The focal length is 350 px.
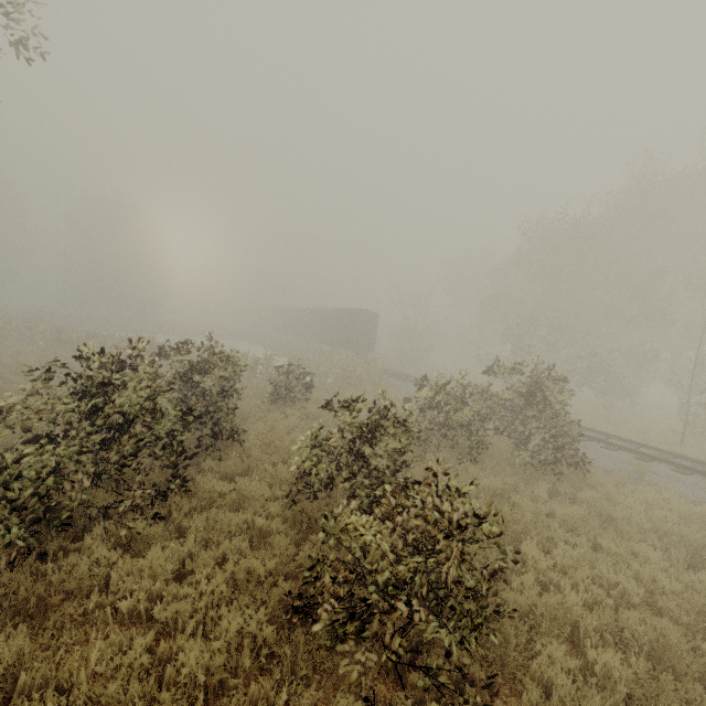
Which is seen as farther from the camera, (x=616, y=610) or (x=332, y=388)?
(x=332, y=388)

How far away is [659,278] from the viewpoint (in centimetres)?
2078

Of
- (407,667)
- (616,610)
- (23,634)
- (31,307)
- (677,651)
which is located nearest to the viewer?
(23,634)

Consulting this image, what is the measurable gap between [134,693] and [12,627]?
2136mm

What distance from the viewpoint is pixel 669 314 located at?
20750 mm

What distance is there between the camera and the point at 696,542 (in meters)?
7.55

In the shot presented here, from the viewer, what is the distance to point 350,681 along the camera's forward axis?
2.96 m

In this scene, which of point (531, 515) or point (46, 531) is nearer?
point (46, 531)

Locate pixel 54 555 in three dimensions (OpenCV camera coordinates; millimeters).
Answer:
(-4355, 2955, 5152)

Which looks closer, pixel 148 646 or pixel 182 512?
pixel 148 646

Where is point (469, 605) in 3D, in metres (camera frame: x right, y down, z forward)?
(1.14, 2.47, 3.46)

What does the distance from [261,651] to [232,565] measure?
1.08m

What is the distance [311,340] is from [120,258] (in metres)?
33.4

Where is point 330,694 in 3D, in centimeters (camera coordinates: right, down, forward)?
(-25, 371, 383)

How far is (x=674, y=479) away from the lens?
35.3 ft

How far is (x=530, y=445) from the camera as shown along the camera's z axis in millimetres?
9898

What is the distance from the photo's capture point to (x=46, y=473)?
4.69 meters

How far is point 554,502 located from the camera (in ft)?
29.0

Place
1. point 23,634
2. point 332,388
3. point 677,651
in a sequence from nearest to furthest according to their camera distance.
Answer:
point 23,634
point 677,651
point 332,388

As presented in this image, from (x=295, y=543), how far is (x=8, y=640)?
3714 mm
